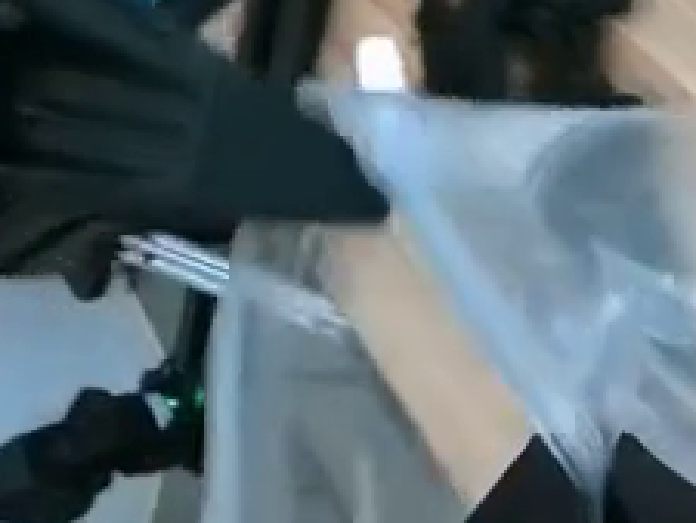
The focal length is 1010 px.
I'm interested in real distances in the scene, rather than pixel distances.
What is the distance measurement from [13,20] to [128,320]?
10.070 ft

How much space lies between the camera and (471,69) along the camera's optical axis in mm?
452

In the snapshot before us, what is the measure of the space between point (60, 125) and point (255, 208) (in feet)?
0.114

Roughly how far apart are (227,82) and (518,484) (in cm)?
10.9

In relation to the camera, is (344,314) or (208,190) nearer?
(208,190)

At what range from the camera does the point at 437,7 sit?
511 mm

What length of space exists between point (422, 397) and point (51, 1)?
44.2cm

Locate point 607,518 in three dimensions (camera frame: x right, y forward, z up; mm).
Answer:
(22, 83, -22)

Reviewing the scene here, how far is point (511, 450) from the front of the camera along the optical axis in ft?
1.699

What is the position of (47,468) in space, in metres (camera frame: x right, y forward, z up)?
(-0.217, 0.771, -0.154)

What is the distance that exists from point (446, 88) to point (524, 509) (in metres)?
0.405

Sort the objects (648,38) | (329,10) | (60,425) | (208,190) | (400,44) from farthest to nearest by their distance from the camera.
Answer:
1. (60,425)
2. (329,10)
3. (400,44)
4. (648,38)
5. (208,190)

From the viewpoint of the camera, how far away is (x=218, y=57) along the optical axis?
0.178m

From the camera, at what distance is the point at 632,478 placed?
0.088m

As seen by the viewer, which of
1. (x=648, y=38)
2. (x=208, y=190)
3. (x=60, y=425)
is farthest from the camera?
(x=60, y=425)

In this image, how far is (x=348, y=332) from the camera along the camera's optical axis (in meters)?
0.656

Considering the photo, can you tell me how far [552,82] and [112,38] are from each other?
293 millimetres

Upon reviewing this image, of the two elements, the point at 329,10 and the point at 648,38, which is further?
the point at 329,10

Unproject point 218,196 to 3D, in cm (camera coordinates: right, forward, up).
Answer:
(-2.1, 17.8, 1.1)

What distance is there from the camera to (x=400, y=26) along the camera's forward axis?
21.93 inches

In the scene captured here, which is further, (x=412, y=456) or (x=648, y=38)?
(x=412, y=456)

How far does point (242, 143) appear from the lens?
7.06 inches

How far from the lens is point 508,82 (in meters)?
0.443
